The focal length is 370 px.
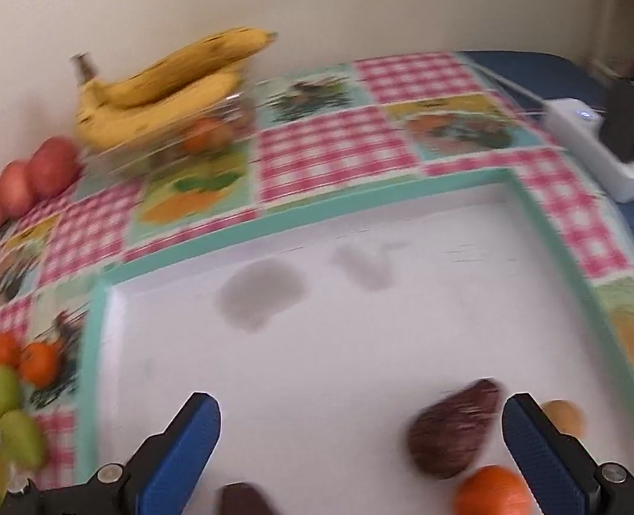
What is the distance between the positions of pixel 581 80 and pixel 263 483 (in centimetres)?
55.4

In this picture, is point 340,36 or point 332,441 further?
point 340,36

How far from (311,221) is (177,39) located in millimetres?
335

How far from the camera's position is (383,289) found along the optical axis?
20.9 centimetres

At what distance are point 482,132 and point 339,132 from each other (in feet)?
0.413

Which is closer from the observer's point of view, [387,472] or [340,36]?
[387,472]

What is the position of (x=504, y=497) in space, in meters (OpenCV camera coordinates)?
(0.072, 0.094, 0.107)

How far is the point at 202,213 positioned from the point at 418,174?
0.168 metres

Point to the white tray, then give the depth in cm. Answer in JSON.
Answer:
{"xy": [361, 315], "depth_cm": 20.2}

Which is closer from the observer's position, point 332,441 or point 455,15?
point 332,441

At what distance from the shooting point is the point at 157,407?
0.627 ft

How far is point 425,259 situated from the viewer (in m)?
0.216

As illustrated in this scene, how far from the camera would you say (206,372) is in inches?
7.84

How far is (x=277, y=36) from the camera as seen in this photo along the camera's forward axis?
392 millimetres

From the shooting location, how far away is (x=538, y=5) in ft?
1.168

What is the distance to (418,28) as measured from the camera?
39.7cm

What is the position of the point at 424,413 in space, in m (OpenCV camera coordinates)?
(0.046, 0.067, 0.143)

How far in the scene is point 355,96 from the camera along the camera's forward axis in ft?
1.190
